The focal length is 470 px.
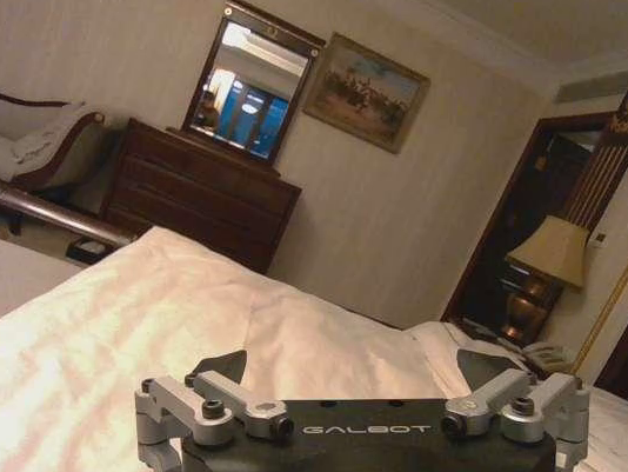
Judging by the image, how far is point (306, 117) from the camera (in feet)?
11.155

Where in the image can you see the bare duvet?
(127, 331)

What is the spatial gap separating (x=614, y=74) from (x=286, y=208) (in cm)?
225.2

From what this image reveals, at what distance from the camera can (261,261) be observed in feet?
10.156

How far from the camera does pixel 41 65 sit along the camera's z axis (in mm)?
3154

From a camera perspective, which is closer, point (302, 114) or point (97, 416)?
point (97, 416)

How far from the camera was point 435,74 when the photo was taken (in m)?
3.432

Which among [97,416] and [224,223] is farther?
[224,223]

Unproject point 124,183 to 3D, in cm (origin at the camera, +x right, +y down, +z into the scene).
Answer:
(-116.9, -32.3, 290.5)

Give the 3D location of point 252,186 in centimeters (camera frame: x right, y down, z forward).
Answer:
(-39.1, -31.0, 298.8)

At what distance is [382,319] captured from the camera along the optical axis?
3.762 meters

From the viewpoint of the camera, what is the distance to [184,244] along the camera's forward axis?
5.212 feet

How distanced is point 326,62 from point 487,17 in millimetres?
1147

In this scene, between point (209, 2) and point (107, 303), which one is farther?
point (209, 2)

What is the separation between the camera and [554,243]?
236.5 centimetres

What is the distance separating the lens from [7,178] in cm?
263.1

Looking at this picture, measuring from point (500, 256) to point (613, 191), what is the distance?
1.026 meters

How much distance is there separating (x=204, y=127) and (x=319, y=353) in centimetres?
252.7
